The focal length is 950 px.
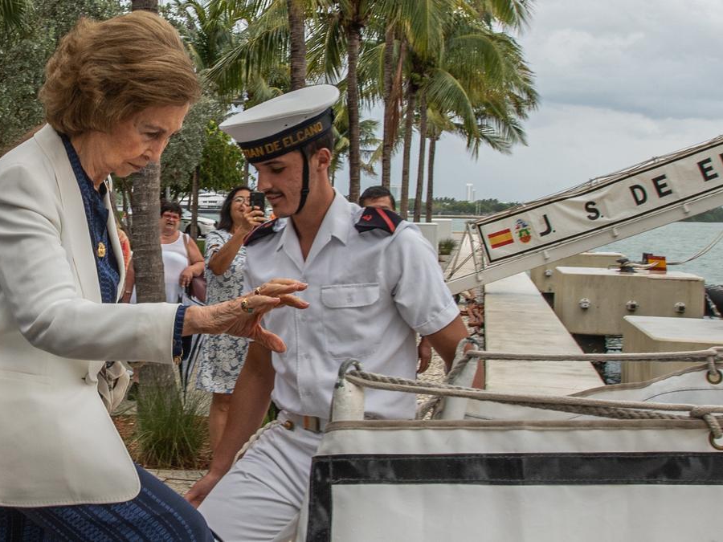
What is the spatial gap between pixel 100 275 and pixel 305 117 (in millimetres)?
992

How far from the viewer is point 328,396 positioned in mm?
2671

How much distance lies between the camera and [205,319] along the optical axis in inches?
74.5

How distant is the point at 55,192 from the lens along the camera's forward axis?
1.94 metres

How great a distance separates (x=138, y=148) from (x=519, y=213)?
505 inches

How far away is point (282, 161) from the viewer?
9.36 ft

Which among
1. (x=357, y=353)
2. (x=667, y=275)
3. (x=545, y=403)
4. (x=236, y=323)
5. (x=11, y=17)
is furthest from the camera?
(x=11, y=17)

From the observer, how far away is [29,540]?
1981 millimetres

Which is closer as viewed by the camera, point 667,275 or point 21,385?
point 21,385

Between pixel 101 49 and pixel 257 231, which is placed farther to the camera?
pixel 257 231

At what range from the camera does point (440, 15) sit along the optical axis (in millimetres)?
20601

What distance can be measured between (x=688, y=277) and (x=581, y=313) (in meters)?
1.66

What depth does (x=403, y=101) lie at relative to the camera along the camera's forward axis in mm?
32131

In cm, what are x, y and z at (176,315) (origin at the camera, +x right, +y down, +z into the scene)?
(-36, 9, 184)

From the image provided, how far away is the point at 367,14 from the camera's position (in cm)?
1931

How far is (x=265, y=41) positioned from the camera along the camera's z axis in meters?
21.5

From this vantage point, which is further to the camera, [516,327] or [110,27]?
[516,327]

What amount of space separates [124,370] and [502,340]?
25.2ft

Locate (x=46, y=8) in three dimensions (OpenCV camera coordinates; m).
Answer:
(-8.81, -7.34, 26.38)

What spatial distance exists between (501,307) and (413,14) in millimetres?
7451

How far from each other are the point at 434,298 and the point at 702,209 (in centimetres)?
1239

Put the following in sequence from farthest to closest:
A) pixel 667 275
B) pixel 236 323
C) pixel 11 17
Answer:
pixel 11 17, pixel 667 275, pixel 236 323

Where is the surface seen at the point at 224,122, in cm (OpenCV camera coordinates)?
(-44, -47, 302)
